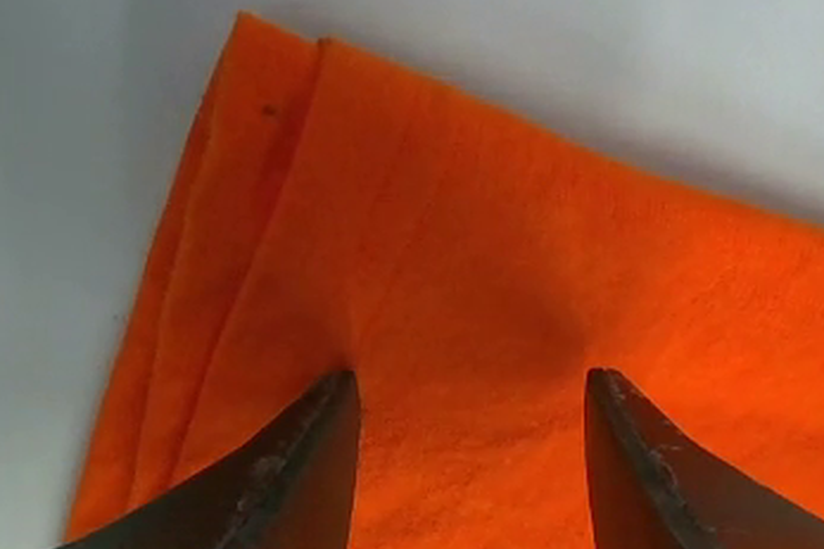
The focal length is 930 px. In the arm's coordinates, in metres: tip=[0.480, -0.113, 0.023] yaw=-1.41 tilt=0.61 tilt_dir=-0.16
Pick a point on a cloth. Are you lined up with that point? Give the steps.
Cloth: pixel (471, 490)
Where the gripper would land if lowered vertically: (454, 371)
Offset right in the picture ≈ 0.003 m
Offset up in the picture ≈ -0.024 m
Picture right, in the arm's axes = (cos(yaw), sin(yaw)) = (cos(-1.41), sin(-1.41)) = (0.160, -0.987)
Picture up, in the arm's axes = (-sin(yaw), cos(yaw)) = (0.987, 0.160)
Move = offset right * picture right + offset up * picture up = 0.003 * (0.160, -0.987) + (-0.024) * (0.987, 0.160) = (-0.023, -0.007) m
Target = tip + move = (0.480, -0.113) + (-0.023, -0.007) = (0.457, -0.120) m
Length of the move = sqrt((-0.023)^2 + (-0.007)^2) = 0.024 m
Lined up (within 0.02 m)? 0.024 >= 0.02, so no
